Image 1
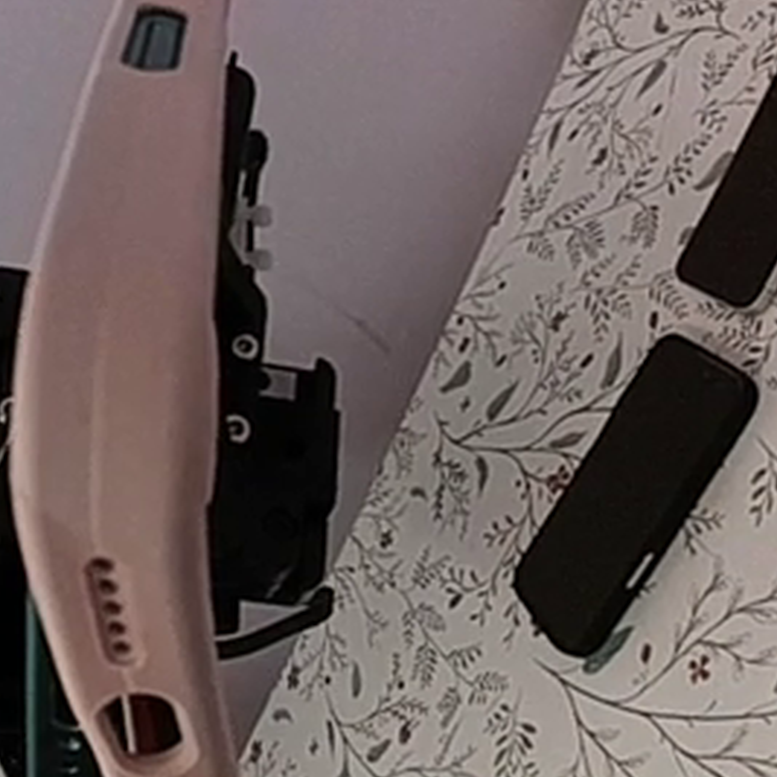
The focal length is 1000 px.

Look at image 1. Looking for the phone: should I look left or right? right
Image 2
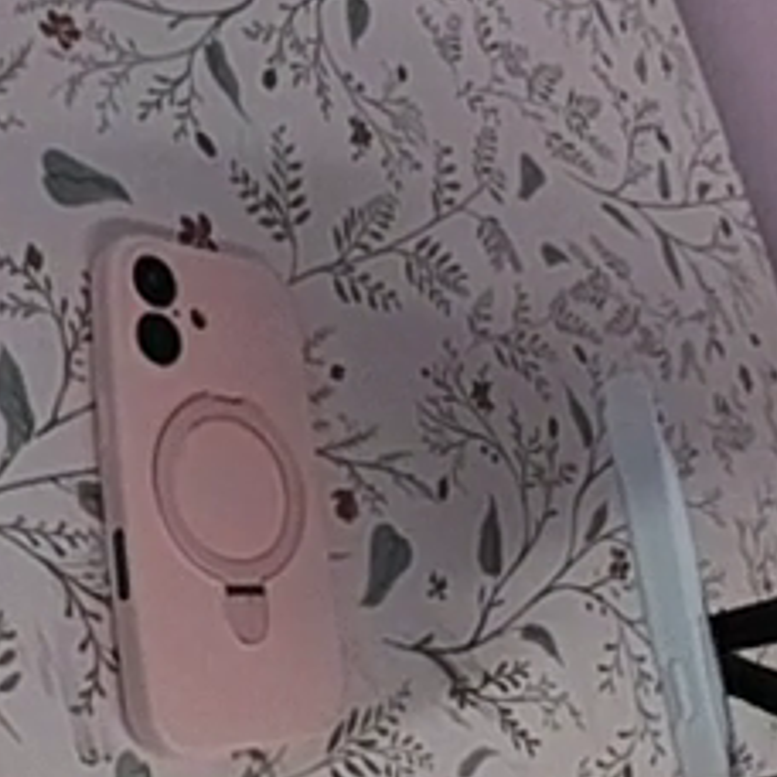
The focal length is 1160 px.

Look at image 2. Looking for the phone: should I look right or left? left
